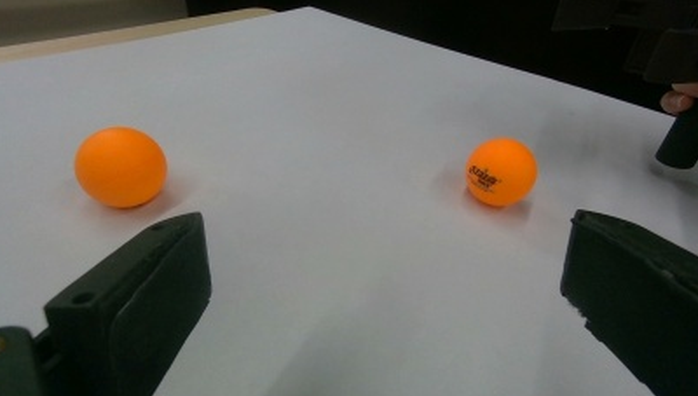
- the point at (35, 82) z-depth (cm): 28.0
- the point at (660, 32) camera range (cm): 24.8
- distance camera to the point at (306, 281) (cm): 17.2
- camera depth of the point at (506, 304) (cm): 17.6
